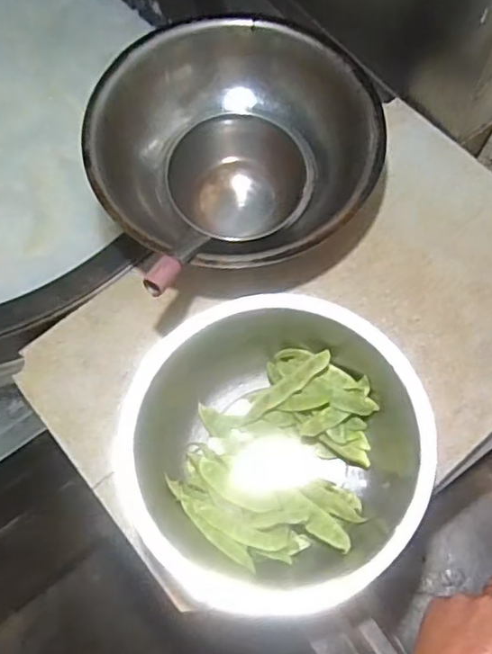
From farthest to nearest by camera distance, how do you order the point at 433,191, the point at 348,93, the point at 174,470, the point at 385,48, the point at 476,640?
the point at 385,48 → the point at 433,191 → the point at 348,93 → the point at 174,470 → the point at 476,640

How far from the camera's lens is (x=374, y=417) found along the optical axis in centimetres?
61.5

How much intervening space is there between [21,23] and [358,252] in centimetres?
67.5

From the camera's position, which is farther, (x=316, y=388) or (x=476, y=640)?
(x=316, y=388)

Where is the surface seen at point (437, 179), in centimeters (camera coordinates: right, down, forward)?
(23.7, -18.3, 75.2)

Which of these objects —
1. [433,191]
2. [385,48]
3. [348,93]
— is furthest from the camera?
[385,48]

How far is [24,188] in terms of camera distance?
2.862ft

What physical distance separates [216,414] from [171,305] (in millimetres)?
142

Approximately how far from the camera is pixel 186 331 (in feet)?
1.945

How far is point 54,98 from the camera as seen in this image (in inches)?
36.37

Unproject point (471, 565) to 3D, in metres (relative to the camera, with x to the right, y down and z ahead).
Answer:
(0.289, 0.306, 0.765)

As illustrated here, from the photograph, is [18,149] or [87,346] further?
[18,149]

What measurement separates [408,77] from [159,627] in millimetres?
1087

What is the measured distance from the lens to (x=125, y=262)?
0.712 meters

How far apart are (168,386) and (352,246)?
0.287 m

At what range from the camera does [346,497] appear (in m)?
0.591

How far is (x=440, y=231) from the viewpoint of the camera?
28.47 inches

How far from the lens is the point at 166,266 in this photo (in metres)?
0.583

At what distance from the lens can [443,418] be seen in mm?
629

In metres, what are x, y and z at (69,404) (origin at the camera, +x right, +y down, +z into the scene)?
(-0.193, 0.085, 0.662)

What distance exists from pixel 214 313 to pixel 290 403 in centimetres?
12.6

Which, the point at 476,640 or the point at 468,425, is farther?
the point at 468,425

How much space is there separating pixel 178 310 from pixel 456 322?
0.314 meters
